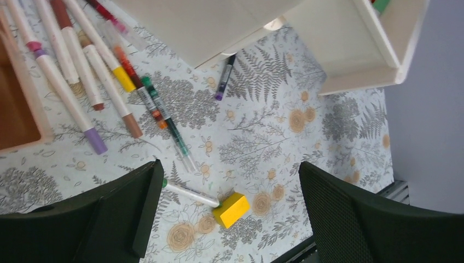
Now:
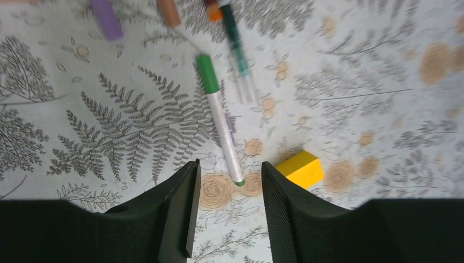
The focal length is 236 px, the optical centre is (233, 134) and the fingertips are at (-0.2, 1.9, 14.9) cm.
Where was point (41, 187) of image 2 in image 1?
out of view
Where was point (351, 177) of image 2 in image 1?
[269, 201]
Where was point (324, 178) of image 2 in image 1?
[252, 207]
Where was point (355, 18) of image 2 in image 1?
[244, 107]
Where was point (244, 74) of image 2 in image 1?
[186, 154]
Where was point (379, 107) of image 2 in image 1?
[273, 152]
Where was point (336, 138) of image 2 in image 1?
[252, 179]
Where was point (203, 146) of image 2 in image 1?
[168, 207]
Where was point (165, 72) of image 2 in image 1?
[136, 165]
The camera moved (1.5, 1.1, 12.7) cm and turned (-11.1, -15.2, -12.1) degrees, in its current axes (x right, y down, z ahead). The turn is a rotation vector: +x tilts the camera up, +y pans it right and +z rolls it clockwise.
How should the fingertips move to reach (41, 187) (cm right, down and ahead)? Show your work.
Same point in image 1: out of view, so can't triangulate
Depth by eye ≈ 18.5 cm
Right of the camera ≈ -15.3 cm
Down from the camera ≈ 4.2 cm
Offset = (right, down, depth) − fingertips = (-15.3, 4.2, 18.5) − (-0.2, 1.9, 14.9) = (-15.1, 2.3, 3.6) cm
Between the fingers? no
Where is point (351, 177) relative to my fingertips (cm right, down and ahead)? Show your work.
Same point in image 1: (269, 201)
Lens distortion: small
Without the rotation = (269, 201) rotated by (11.1, 15.2, 12.1) degrees = (323, 170)
Parallax in x = 323 − 351 = -28 px
Pixels from centre = 323 − 233 = 90 px
Depth = (focal length × move right − pixels from centre × move ahead) ÷ parallax = (236 × 1.5 − 90 × 12.7) ÷ (-28) = (354 − 1143) ÷ (-28) = -789 ÷ (-28) = 28.2 cm
Right of the camera ≈ 14.3 cm
Down from the camera ≈ 5.2 cm
Offset = (right, down, depth) − fingertips = (14.3, 5.2, 28.2) − (-0.2, 1.9, 14.9) = (14.5, 3.3, 13.3) cm
Between the fingers? no
